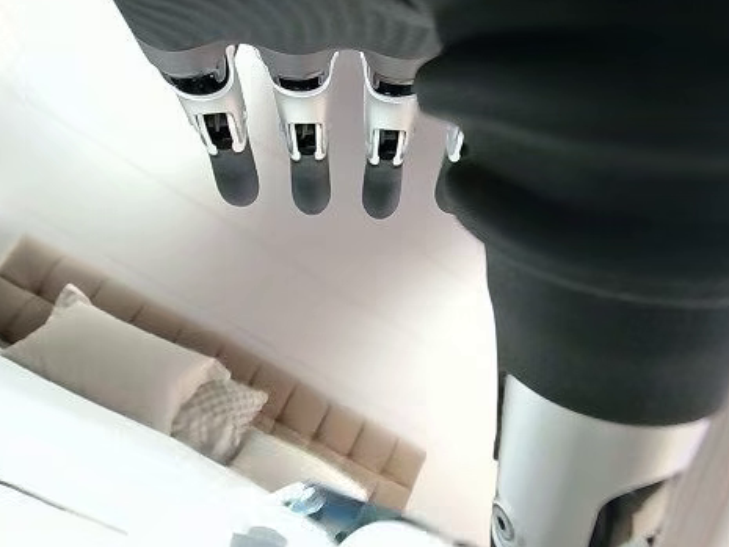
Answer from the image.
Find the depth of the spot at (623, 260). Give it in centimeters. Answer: I'd say 5.4 cm.
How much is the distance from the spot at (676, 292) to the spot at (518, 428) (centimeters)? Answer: Approximately 3.1 cm.
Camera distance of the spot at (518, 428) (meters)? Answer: It's roughly 0.074 m from the lens.
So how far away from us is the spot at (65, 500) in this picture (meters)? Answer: About 0.879 m.
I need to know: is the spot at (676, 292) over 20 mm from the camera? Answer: yes
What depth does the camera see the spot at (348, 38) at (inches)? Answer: That's 3.3 in.
